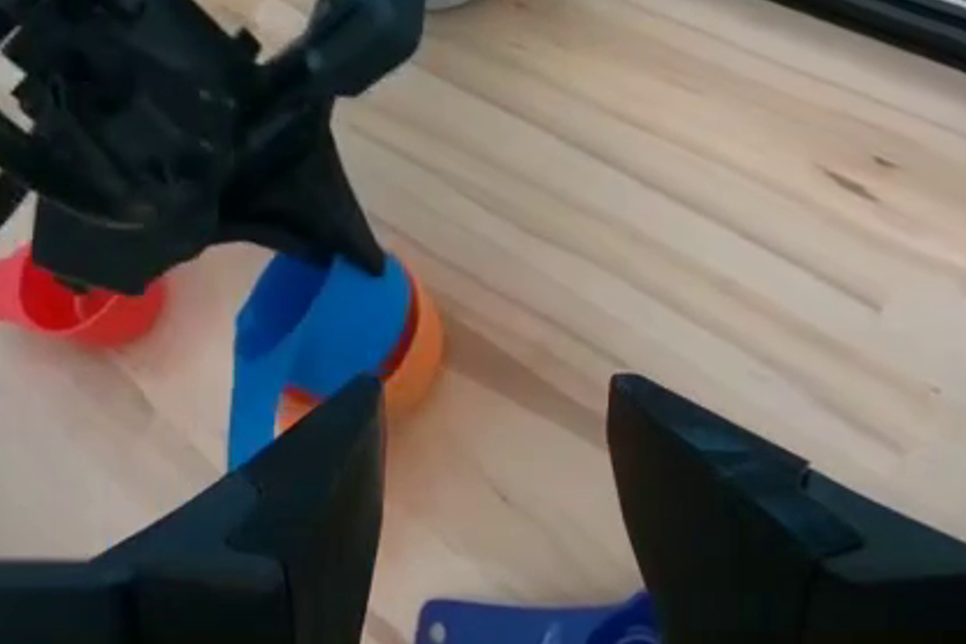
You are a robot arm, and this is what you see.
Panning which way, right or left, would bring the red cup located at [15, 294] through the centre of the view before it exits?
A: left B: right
A
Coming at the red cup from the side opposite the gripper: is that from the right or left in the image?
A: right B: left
B
